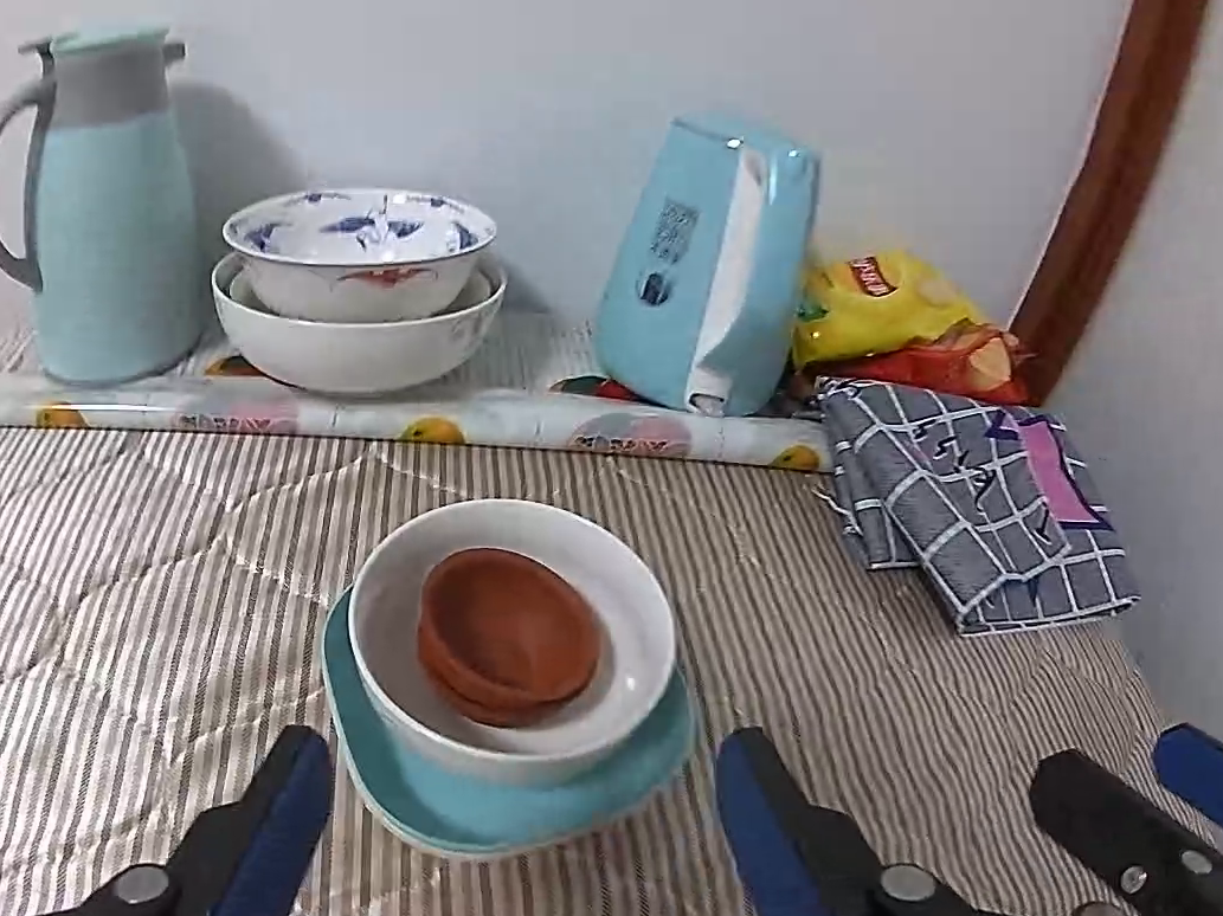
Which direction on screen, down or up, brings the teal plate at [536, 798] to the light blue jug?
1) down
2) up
2) up

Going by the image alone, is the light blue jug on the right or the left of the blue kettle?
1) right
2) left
2) left

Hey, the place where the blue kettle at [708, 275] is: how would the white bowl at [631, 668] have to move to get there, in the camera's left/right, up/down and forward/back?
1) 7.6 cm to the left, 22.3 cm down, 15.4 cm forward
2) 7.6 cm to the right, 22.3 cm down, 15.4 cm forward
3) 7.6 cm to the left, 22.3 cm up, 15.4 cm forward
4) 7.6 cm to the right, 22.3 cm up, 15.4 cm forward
4) 7.6 cm to the right, 22.3 cm up, 15.4 cm forward

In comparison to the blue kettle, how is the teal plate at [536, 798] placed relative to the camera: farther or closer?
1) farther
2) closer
2) closer

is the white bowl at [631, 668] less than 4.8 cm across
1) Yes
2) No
2) No

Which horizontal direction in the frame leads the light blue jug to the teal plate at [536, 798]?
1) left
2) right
2) right

